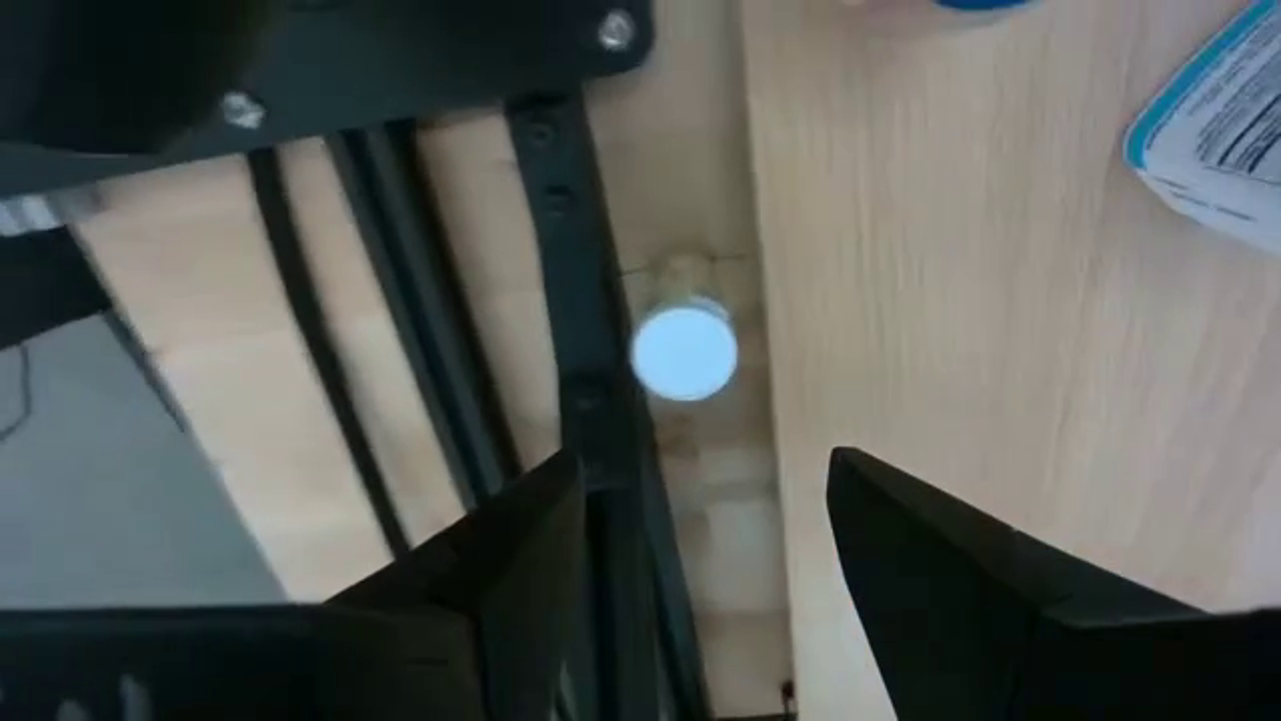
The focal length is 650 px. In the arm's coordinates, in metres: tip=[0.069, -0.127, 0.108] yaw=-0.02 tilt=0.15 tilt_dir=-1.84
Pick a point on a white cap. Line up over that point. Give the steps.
White cap: at (683, 339)
Going straight down, the gripper lands at: (697, 333)
Error right in the image ≈ -0.003 m
Error up in the image ≈ -0.002 m
Image right, in the arm's axes = (cos(yaw), sin(yaw)) = (cos(-0.02), sin(-0.02)) = (1.000, -0.020)
Image up, in the arm's axes = (-sin(yaw), cos(yaw)) = (0.020, 1.000)
Move = error right * image right + error up * image up = -0.003 * (1.000, -0.020) + (-0.002) * (0.020, 1.000) = (-0.003, -0.002) m
Target = tip + move = (0.069, -0.127) + (-0.003, -0.002) = (0.066, -0.129) m
Distance to move = sqrt((-0.003)^2 + (-0.002)^2) = 0.004 m
Lined up before moving (within 0.02 m)? 0.004 < 0.02, so yes
